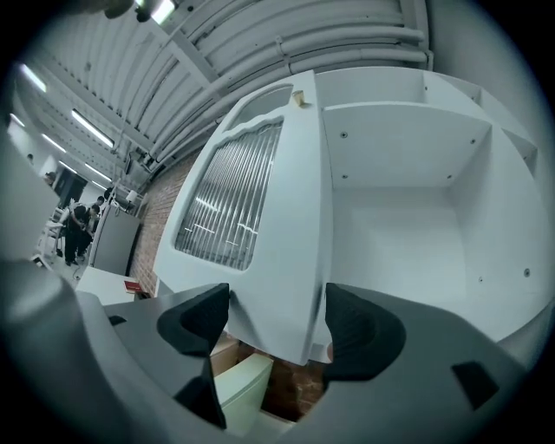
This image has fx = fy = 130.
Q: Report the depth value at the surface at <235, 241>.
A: Close to 0.142 metres.
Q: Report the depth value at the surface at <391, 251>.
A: Close to 0.256 metres.
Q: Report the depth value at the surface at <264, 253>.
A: Close to 0.109 metres.
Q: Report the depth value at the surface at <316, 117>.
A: Close to 0.152 metres.
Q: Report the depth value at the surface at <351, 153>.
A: Close to 0.245 metres.
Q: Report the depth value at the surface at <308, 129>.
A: Close to 0.148 metres.
